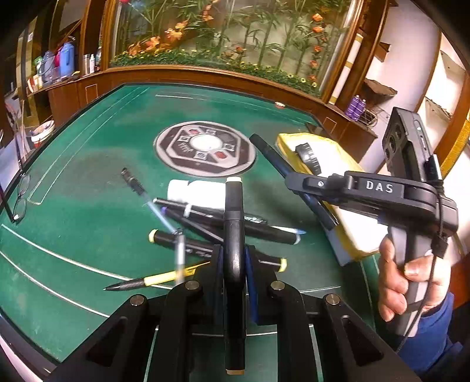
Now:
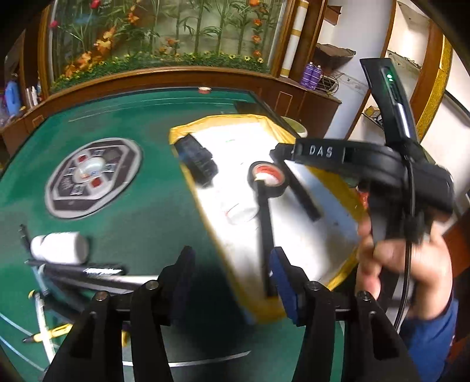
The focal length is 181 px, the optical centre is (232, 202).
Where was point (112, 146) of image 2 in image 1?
[222, 130]
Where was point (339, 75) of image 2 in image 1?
[379, 111]
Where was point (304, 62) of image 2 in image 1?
[351, 94]
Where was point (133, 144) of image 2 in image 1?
[242, 135]
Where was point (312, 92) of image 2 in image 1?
[354, 123]
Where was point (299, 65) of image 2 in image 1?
[346, 95]
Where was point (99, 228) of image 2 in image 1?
hidden
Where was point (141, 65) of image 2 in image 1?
[207, 63]
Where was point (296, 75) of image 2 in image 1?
[342, 104]
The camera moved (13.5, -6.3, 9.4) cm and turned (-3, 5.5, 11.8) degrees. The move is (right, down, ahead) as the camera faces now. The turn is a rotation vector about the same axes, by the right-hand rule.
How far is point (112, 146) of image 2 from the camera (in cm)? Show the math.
In image 1: (222, 130)
Lens distortion: too large to triangulate
Depth ≈ 27.2 cm
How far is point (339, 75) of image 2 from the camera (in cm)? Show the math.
In image 1: (379, 111)
Lens distortion: too large to triangulate
Depth ≈ 107.5 cm
